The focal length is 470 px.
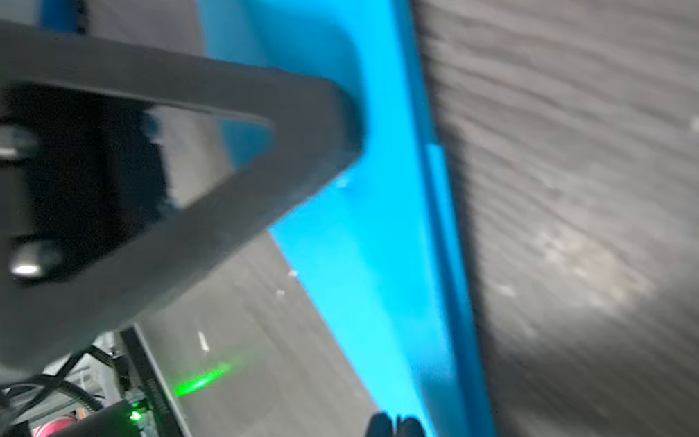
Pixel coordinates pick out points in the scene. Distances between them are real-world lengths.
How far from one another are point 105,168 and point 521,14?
0.326 feet

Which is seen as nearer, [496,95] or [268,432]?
[496,95]

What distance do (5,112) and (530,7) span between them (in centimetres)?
9.7

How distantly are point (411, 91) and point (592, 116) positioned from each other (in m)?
0.032

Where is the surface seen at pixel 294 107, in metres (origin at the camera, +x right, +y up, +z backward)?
(-0.011, 0.021, -0.094)

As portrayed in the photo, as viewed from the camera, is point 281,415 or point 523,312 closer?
point 523,312

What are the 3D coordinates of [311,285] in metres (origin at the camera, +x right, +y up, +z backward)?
(-0.010, -0.017, -0.137)

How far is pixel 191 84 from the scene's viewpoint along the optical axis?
95 mm

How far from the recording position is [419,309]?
9.6 centimetres

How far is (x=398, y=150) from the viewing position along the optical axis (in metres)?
0.089

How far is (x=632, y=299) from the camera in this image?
6.2cm

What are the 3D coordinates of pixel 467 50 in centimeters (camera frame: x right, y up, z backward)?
(1.9, 2.6, -7.2)

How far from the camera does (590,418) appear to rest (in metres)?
0.073

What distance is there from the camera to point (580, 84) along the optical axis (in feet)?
0.192

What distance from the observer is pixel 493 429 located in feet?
0.303

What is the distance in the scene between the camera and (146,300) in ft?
0.335

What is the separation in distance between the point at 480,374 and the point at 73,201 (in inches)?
3.63

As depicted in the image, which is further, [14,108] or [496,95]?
[14,108]

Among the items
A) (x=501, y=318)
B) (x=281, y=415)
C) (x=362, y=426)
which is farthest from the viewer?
(x=281, y=415)

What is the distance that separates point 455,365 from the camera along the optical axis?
9.1 centimetres

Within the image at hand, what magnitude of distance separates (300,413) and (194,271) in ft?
0.291

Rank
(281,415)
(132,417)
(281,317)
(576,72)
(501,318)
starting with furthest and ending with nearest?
1. (132,417)
2. (281,415)
3. (281,317)
4. (501,318)
5. (576,72)

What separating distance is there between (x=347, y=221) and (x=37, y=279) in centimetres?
6.2
